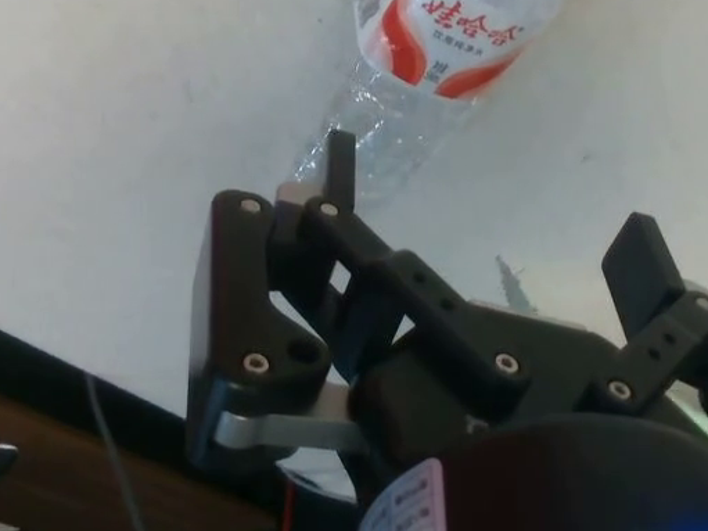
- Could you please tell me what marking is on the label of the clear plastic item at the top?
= Red Chinese characters and red curved bands
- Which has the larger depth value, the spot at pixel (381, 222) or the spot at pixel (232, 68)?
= spot at pixel (381, 222)
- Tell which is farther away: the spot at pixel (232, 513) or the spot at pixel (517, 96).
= spot at pixel (232, 513)
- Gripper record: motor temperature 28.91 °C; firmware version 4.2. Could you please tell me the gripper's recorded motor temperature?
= The gripper's recorded motor temperature is 28.91 °C.
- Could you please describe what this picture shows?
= A black robotic gripper with open fingers is held over a pale surface, with a clear plastic object bearing a red and white label lying near the top.
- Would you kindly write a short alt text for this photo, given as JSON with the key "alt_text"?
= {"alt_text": "Black robotic gripper above a pale surface with a clear plastic bottle nearby"}
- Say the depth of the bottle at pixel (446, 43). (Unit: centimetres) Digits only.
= 30.6
